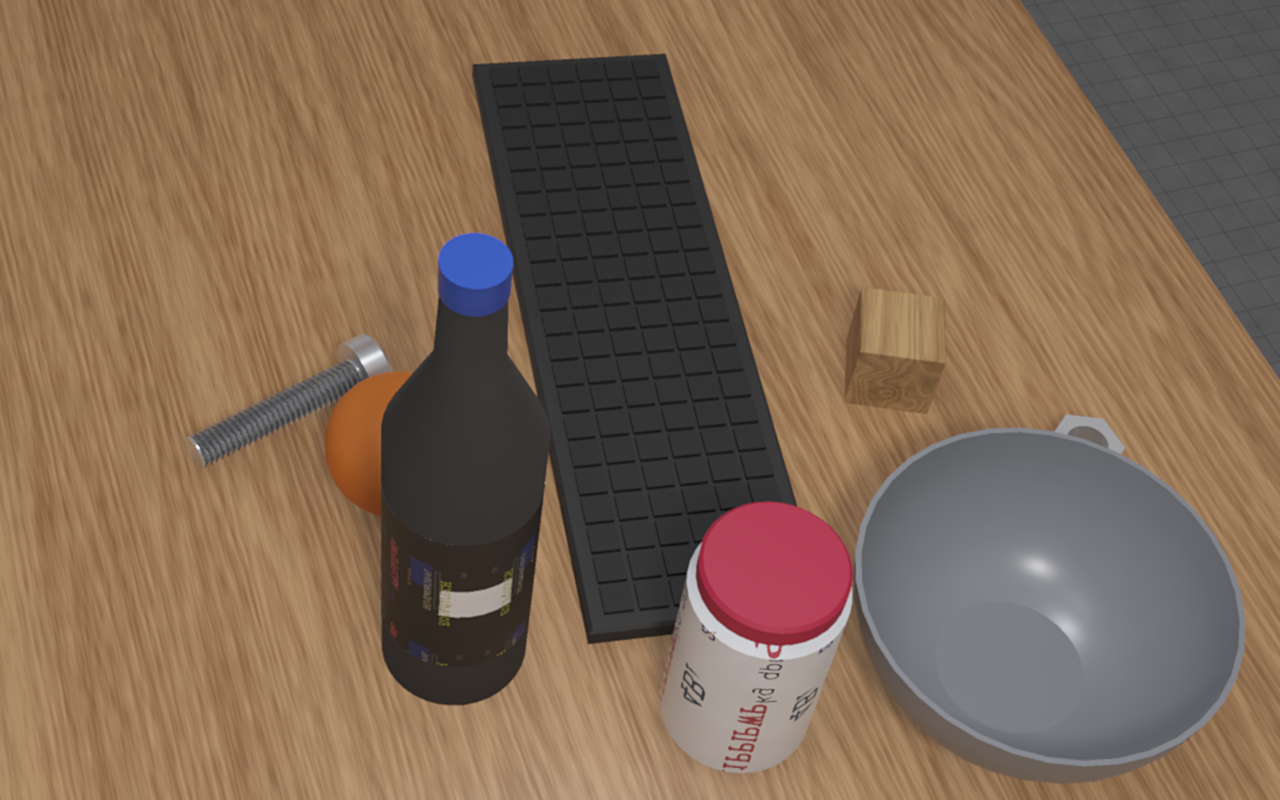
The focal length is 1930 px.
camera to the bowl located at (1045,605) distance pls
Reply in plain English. The camera is 1057 mm from the bowl located at (1045,605).
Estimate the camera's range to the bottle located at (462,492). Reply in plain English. The bottle located at (462,492) sits about 839 mm away.
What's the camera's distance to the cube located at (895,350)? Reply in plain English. About 1100 mm.
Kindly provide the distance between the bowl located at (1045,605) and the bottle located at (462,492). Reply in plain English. The distance is about 378 mm.
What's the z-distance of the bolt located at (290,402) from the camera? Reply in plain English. Maybe 1061 mm.
